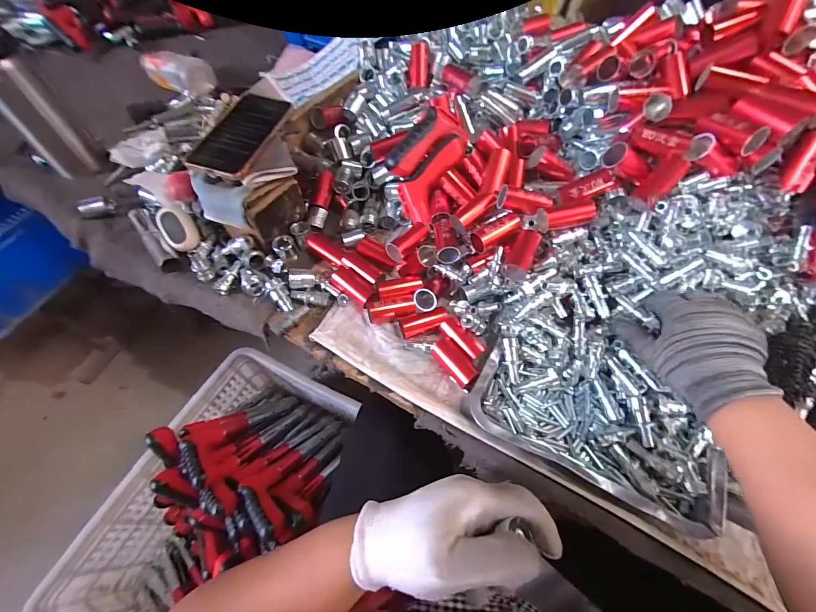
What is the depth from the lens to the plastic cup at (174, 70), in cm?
70.2
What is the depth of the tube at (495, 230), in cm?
42.7
